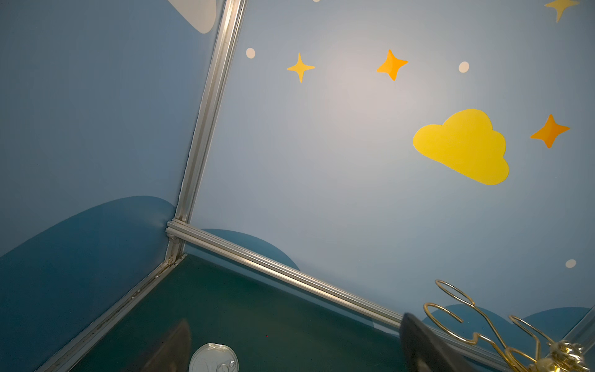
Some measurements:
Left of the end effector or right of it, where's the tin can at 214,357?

Left

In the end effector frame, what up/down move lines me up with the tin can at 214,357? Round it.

25 centimetres down

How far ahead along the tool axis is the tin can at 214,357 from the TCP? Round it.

13 centimetres

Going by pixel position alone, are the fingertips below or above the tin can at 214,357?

Above

